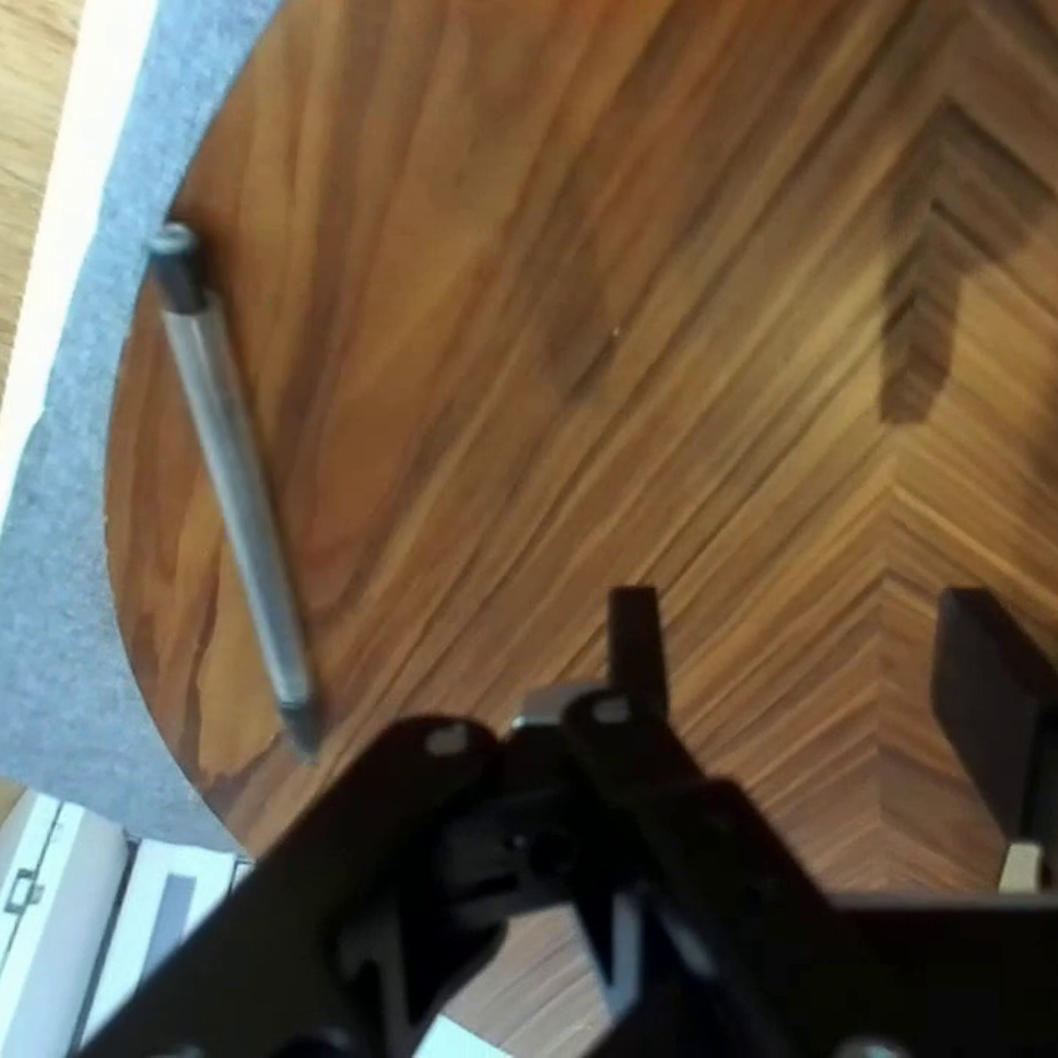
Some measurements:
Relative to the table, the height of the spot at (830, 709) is 0.000 m.
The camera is 0.134 m above the table.
